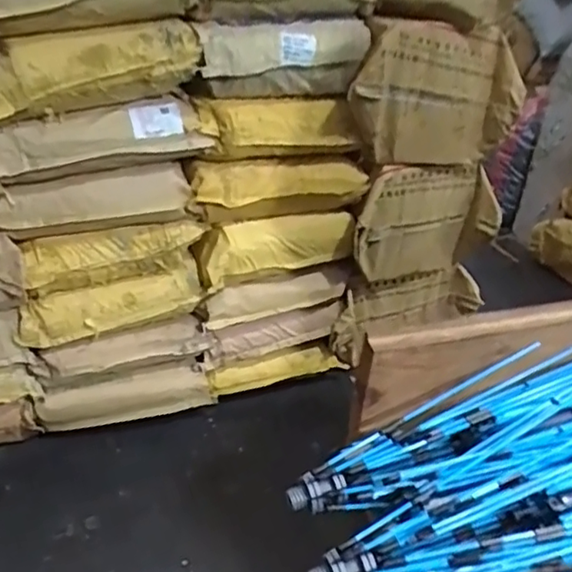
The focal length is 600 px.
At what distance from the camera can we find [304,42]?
4.005ft

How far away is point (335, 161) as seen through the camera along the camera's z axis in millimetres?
1400

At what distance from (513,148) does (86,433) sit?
6.112 ft

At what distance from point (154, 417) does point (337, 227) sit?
644mm

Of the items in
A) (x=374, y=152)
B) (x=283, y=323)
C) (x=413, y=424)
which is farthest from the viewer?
(x=283, y=323)

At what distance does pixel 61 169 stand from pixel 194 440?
0.701 meters

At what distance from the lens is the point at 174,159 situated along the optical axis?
1271 millimetres

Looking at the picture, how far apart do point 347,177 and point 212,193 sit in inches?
12.99

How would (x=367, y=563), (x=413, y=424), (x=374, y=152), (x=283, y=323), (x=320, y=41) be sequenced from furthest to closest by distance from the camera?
(x=283, y=323) → (x=374, y=152) → (x=320, y=41) → (x=413, y=424) → (x=367, y=563)

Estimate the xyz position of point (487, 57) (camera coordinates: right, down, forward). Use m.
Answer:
(0.464, -0.528, 1.381)

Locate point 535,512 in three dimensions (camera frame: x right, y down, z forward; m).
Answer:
(0.167, 0.152, 0.401)

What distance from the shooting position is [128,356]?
1410 millimetres

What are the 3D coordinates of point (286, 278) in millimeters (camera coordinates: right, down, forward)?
(1, -18, 1471)

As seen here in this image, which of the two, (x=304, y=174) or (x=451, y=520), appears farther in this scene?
(x=304, y=174)

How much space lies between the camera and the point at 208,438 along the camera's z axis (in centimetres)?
146.5

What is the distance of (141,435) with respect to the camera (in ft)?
4.700

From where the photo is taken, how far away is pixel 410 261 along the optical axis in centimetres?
156.4

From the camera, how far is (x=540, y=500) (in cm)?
40.3

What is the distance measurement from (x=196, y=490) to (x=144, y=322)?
0.407 meters

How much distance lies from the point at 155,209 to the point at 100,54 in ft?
1.079

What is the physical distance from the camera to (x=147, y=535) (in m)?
1.301

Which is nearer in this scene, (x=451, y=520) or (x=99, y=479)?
(x=451, y=520)
